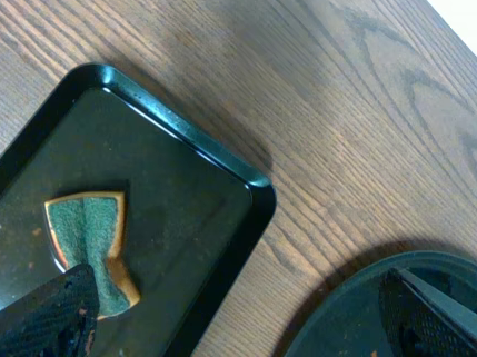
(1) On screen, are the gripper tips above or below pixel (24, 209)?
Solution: Below
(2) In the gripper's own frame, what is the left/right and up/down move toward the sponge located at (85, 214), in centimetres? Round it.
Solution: Left: 11 centimetres, then down: 8 centimetres
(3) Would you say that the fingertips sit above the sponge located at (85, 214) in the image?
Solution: No
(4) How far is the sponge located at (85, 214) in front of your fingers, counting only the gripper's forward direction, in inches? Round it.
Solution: 6 inches
